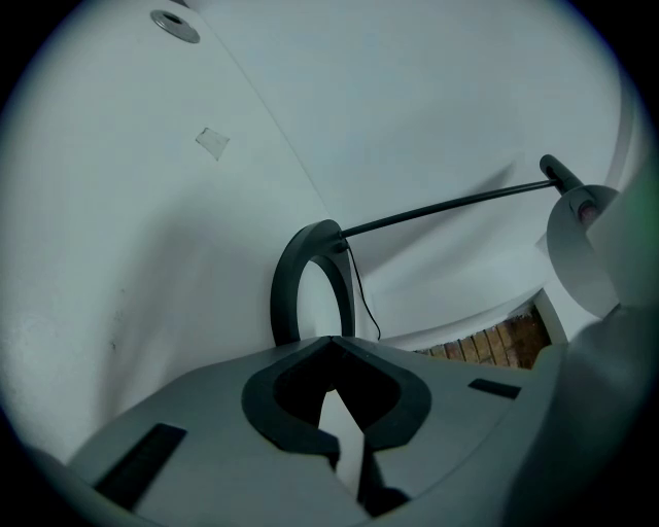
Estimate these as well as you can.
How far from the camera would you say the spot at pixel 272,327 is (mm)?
96 mm
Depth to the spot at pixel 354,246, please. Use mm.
345 mm
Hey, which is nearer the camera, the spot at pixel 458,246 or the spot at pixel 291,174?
The spot at pixel 291,174
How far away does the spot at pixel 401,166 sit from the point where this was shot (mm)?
213 mm
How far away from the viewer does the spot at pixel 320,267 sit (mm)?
174 mm
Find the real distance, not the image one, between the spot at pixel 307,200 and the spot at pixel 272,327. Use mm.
174 mm
